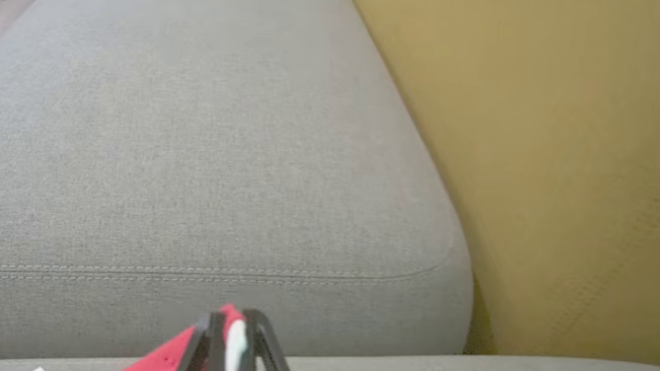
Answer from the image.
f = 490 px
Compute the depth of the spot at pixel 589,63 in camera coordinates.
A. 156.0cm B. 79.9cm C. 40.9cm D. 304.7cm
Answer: C
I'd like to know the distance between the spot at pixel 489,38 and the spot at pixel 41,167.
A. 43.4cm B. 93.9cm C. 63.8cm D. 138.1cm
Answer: A
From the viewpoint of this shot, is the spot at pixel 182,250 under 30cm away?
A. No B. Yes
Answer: A
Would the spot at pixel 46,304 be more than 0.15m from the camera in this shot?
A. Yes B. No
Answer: A
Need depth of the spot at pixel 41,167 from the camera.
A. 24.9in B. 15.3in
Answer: B
